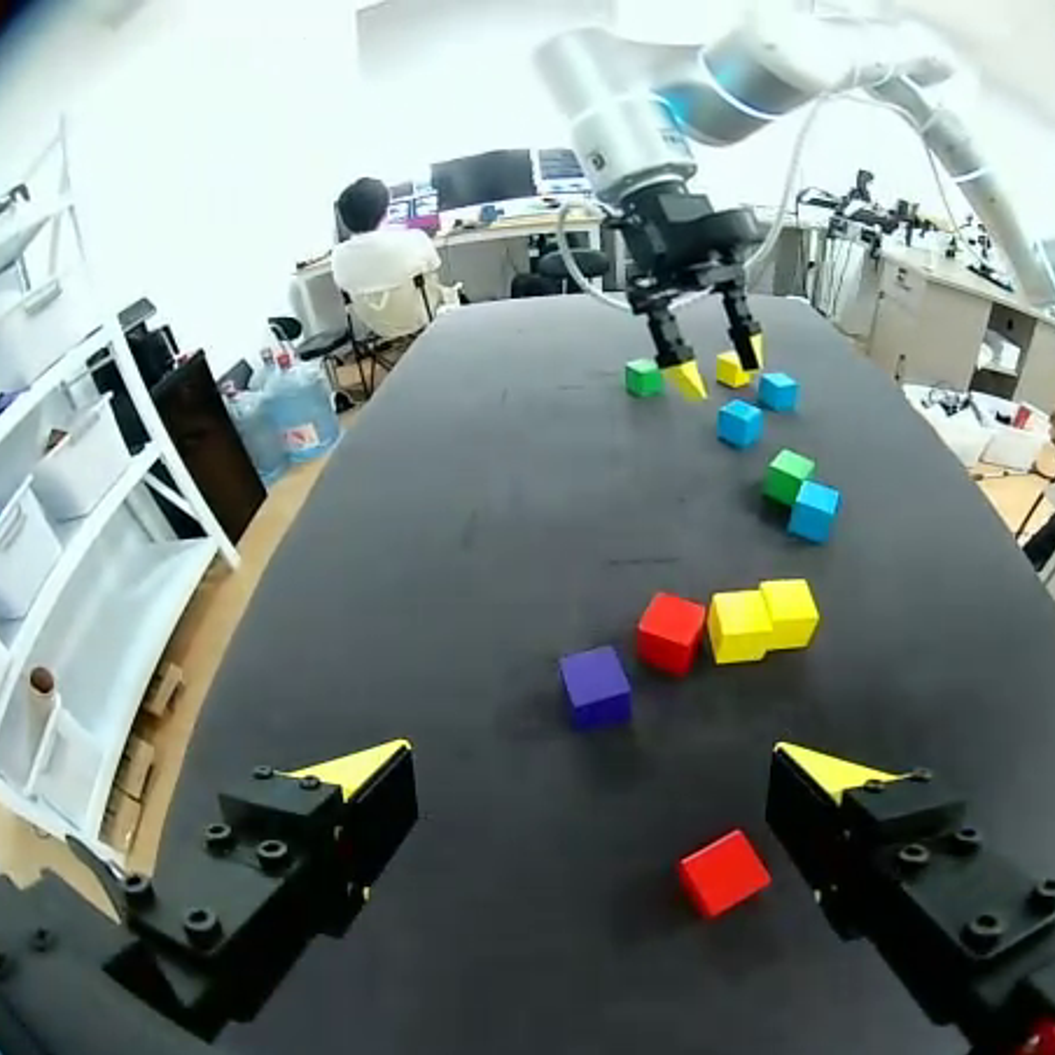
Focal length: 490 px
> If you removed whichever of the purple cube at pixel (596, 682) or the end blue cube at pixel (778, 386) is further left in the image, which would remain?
the end blue cube
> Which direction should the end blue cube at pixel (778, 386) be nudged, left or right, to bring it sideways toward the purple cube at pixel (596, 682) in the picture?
left
